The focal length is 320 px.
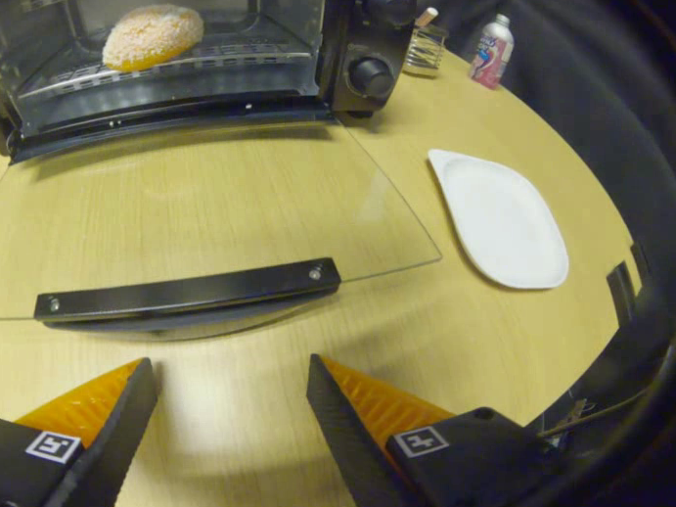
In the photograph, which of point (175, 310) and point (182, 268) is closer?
point (175, 310)

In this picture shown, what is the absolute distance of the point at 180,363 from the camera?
0.14 metres

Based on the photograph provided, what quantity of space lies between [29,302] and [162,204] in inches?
4.53

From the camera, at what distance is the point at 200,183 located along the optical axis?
198 mm

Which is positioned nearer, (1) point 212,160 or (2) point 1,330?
(2) point 1,330

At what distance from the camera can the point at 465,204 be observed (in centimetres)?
24.0

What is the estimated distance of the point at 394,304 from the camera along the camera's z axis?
0.602 ft

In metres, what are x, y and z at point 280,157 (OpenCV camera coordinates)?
(-0.040, -0.083, 0.228)

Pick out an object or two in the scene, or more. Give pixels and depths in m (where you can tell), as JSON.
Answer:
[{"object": "black toaster oven", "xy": [181, 36]}, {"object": "clear glass door", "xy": [192, 212]}, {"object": "pale wood-grain tabletop", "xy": [231, 448], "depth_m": 0.121}, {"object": "white plate", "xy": [504, 216], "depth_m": 0.246}]

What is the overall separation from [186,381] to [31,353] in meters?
0.10

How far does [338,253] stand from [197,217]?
0.09 metres

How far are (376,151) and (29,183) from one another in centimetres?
29.2

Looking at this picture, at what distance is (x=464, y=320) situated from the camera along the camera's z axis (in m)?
0.19

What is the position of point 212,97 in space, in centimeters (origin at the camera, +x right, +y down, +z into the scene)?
(-8.2, -13.0, 19.2)

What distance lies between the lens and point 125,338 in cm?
13.4

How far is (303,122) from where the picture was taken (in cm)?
23.6

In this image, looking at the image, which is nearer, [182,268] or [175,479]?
[175,479]

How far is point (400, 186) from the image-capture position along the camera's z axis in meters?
0.24
